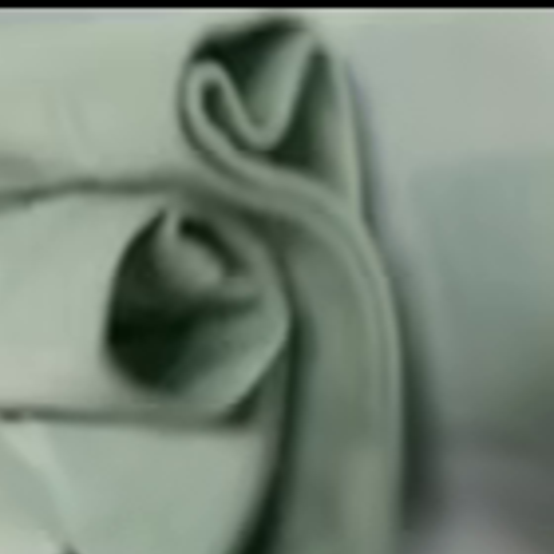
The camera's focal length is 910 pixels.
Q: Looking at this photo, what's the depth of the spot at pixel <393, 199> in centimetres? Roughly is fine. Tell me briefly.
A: Depth: 13 cm.
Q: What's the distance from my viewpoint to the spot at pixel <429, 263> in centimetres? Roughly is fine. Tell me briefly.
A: Maybe 13 cm.
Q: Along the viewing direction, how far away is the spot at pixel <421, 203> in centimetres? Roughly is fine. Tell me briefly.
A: About 13 cm.
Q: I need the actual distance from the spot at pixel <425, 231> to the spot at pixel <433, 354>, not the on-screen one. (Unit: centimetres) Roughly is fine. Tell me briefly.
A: Best guess: 2 cm.
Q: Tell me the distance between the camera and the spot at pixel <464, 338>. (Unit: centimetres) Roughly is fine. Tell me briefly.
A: The camera is 13 cm from the spot at pixel <464, 338>.
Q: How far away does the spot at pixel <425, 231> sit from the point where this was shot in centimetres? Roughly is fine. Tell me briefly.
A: That's 13 cm.
